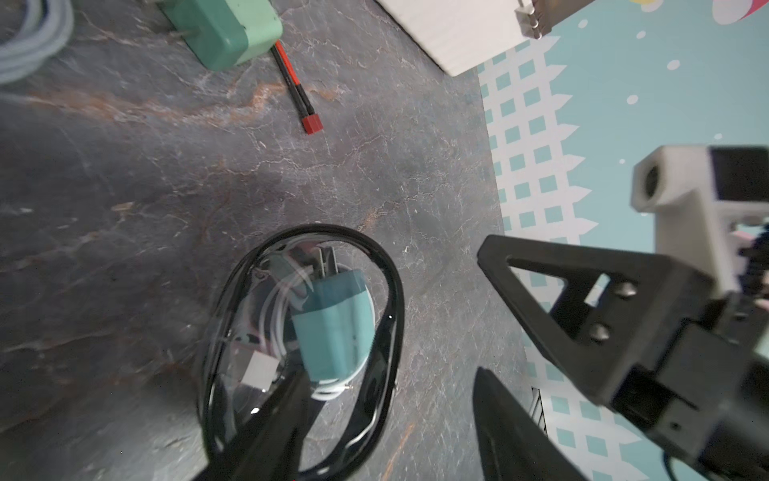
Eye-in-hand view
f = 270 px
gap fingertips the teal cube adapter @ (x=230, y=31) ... 16.7 cm
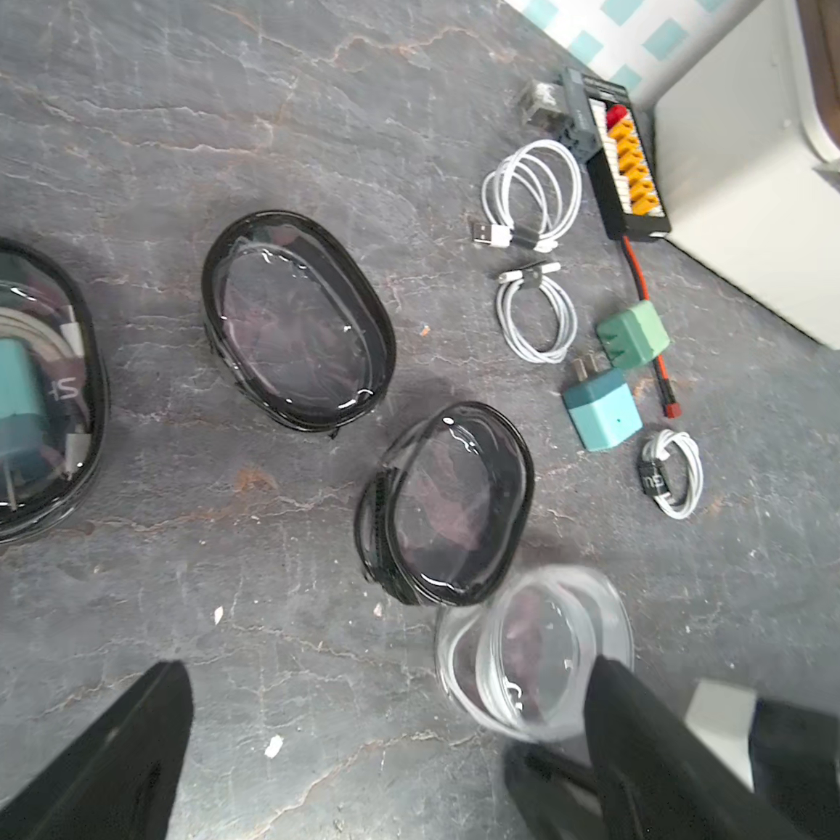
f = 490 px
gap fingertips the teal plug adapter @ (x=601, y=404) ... 28.3 cm
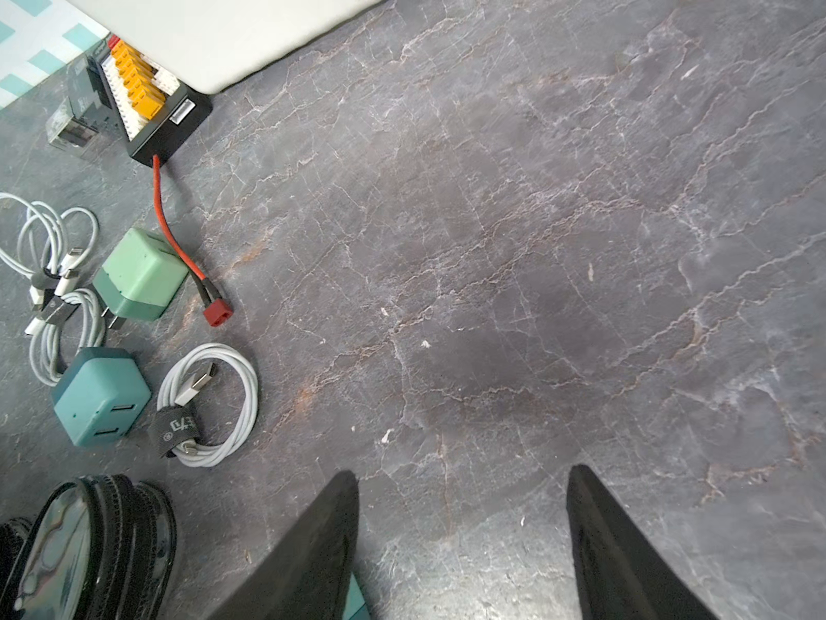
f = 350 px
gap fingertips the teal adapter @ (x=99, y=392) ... 24.8 cm
